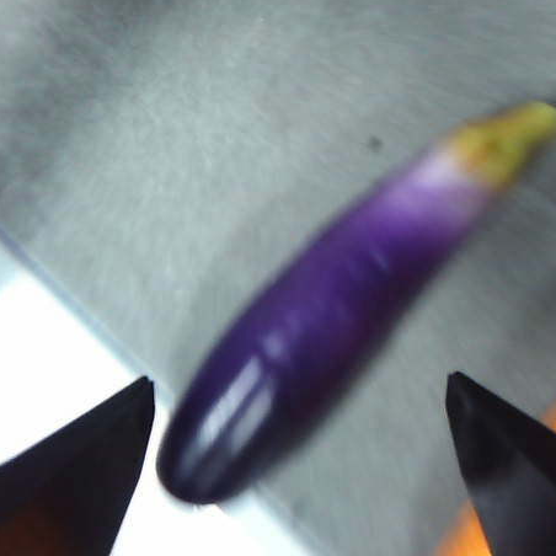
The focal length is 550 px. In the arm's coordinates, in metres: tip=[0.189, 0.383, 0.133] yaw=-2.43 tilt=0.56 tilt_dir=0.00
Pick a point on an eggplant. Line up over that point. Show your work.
Eggplant: pixel (340, 304)
Spot straight below the gripper: (414, 333)
Error right in the image: about -0.021 m
Error up in the image: about 0.012 m
Image right, in the arm's axes = (cos(yaw), sin(yaw)) = (cos(-2.43), sin(-2.43)) = (-0.757, -0.653)
Image up, in the arm's axes = (-sin(yaw), cos(yaw)) = (0.653, -0.757)
Move = error right * image right + error up * image up = -0.021 * (-0.757, -0.653) + 0.012 * (0.653, -0.757) = (0.024, 0.005) m
New position = tip + move = (0.189, 0.383) + (0.024, 0.005) = (0.213, 0.388) m
Length of the move = sqrt(0.024^2 + 0.005^2) = 0.025 m
Already lined up (within 0.02 m)? 0.025 >= 0.02, so no
